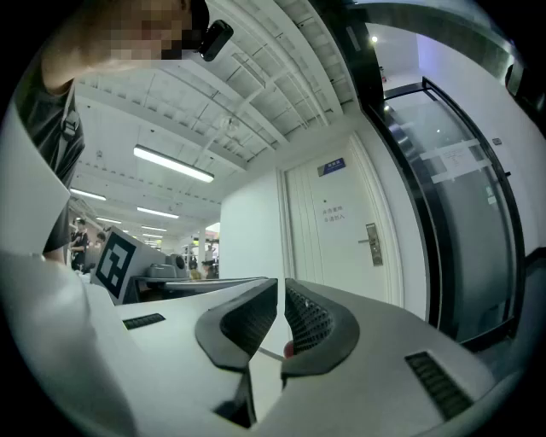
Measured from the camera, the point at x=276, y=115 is 1485mm away.
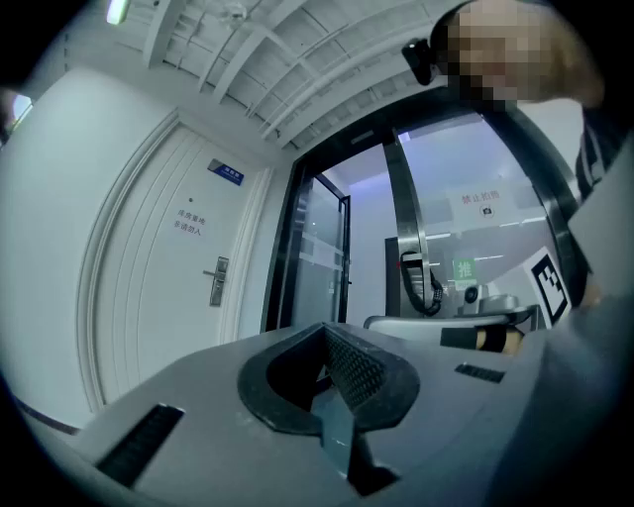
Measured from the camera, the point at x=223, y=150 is 987mm away.
